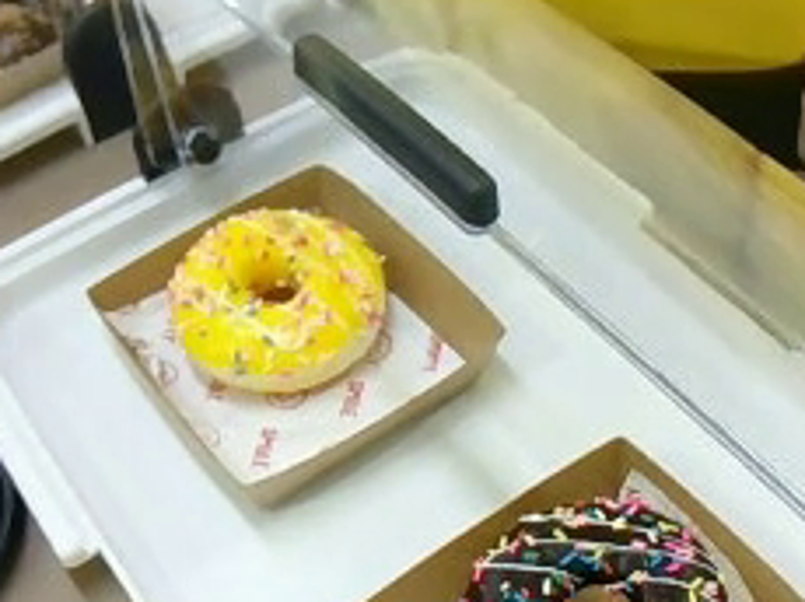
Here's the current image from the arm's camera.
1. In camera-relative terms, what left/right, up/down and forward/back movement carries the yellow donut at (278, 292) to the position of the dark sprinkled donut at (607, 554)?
Right 12.5 centimetres; down 10.1 centimetres; back 11.8 centimetres.
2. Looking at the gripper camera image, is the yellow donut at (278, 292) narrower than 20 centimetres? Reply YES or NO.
YES.
